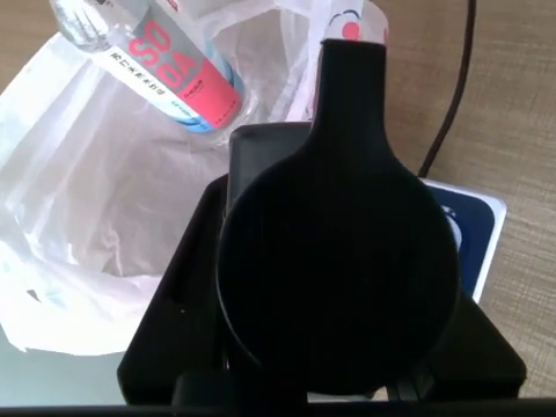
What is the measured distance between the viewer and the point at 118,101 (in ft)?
1.16

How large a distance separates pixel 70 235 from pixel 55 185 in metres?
0.05

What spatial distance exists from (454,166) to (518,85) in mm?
63

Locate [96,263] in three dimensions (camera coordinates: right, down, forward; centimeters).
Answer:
(-16.6, 5.0, 33.7)

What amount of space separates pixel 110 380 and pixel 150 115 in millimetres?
993

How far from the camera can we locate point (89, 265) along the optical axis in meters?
0.34

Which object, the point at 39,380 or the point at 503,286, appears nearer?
the point at 503,286

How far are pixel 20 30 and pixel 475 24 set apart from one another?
528mm

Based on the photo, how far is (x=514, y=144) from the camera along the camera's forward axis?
0.24m

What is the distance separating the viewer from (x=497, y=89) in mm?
250

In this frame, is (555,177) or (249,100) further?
(249,100)

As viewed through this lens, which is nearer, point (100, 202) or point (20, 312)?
point (20, 312)

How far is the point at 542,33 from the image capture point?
246 millimetres

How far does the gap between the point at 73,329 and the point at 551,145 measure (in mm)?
321

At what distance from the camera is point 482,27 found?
26.2 cm

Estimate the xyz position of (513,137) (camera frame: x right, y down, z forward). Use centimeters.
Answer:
(14.6, -4.4, 24.1)

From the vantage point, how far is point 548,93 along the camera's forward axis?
9.37 inches

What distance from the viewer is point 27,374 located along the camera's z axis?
1182 mm

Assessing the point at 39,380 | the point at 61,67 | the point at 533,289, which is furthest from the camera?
the point at 39,380

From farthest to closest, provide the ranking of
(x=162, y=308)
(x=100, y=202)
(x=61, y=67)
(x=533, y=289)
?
(x=100, y=202), (x=61, y=67), (x=533, y=289), (x=162, y=308)

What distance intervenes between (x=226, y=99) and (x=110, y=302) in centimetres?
16.1

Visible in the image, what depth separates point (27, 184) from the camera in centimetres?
28.0

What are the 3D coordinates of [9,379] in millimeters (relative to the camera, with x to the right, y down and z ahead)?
(-897, 572, 1208)
